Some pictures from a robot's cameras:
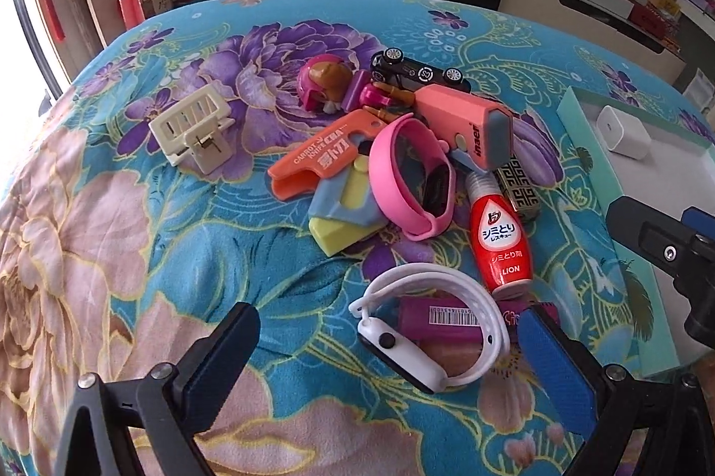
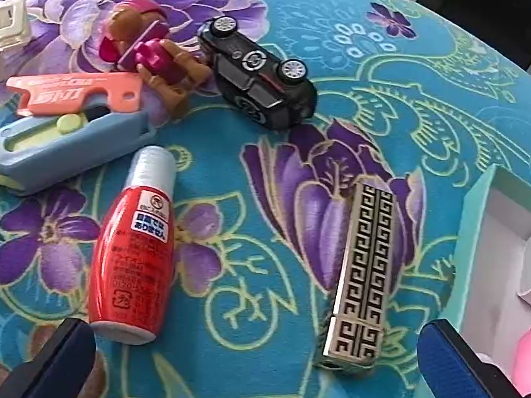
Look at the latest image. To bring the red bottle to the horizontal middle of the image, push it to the right.
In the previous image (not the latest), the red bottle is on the right.
